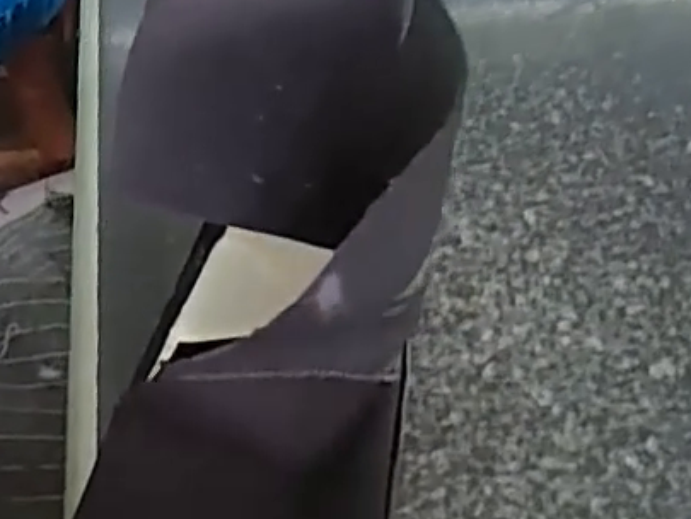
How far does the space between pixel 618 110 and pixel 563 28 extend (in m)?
0.04

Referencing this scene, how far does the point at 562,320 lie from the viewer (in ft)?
0.91

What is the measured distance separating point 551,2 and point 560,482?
17.2cm

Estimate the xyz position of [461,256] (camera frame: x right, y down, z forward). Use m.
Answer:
(0.033, -0.001, 0.286)

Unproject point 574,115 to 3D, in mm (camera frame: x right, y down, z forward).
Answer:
(73, -47, 313)

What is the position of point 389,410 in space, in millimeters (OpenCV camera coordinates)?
(10, 35, 233)

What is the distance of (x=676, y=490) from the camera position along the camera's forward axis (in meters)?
0.26

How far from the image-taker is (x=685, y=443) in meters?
0.26

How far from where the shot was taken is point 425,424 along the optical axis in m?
0.26

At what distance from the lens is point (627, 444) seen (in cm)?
26.0

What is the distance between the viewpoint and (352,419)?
0.23m

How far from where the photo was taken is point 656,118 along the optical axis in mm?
313

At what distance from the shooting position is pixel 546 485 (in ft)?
0.83

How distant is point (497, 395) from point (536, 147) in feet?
0.28

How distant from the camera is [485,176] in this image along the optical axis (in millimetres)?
301
